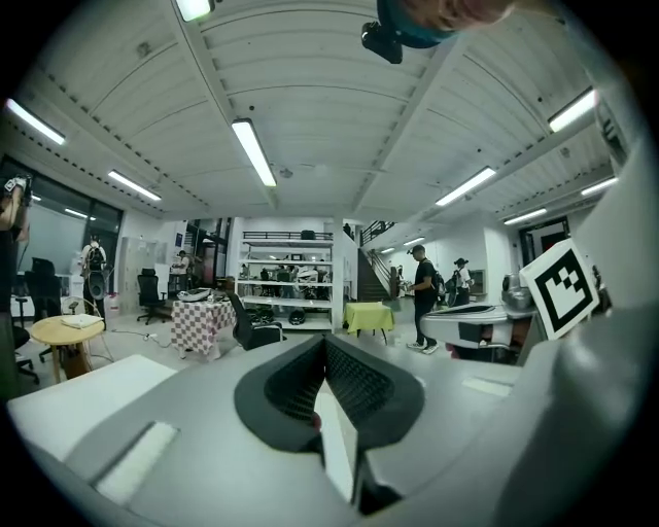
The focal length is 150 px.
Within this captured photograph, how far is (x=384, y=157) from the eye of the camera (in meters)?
1.883

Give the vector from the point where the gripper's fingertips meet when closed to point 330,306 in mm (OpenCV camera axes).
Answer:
(102, 921, 3088)

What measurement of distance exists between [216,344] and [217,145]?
2700mm

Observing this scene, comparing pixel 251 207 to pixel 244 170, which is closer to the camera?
pixel 244 170

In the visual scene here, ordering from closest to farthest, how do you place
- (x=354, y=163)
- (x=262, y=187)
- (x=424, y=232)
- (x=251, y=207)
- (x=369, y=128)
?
1. (x=369, y=128)
2. (x=354, y=163)
3. (x=262, y=187)
4. (x=251, y=207)
5. (x=424, y=232)

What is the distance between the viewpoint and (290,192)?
3.221m

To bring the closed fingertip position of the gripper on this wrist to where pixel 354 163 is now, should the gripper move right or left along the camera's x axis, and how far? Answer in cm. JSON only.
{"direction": "right", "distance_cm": 47.4}

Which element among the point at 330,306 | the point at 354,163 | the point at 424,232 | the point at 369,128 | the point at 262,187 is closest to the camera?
the point at 369,128

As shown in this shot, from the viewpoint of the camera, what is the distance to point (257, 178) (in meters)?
2.407

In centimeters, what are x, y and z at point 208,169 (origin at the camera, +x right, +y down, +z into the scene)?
(-207.8, -162.6, 217.8)

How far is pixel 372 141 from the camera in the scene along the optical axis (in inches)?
69.75

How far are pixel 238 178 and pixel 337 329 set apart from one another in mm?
3690

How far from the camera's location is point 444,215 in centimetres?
380.9

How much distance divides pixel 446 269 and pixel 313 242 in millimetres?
4396

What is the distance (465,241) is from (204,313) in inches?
238.48

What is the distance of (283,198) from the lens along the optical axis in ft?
11.348

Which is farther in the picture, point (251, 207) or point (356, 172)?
point (251, 207)

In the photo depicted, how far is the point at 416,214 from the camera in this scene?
13.152 ft

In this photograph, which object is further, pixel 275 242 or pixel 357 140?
pixel 275 242

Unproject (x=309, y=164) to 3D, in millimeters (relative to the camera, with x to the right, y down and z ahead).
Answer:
(-249, -1566, 2310)

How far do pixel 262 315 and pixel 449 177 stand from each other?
15.237 feet

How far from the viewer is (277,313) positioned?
137.82 inches

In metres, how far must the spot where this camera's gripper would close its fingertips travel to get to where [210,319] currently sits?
2.001

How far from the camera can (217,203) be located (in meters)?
3.503

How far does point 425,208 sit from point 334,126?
3.245 meters

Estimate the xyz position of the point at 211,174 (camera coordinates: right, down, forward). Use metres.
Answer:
(-2.123, -1.610, 2.338)

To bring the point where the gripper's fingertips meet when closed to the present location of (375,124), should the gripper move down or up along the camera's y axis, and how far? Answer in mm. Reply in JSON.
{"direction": "up", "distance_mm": 1698}
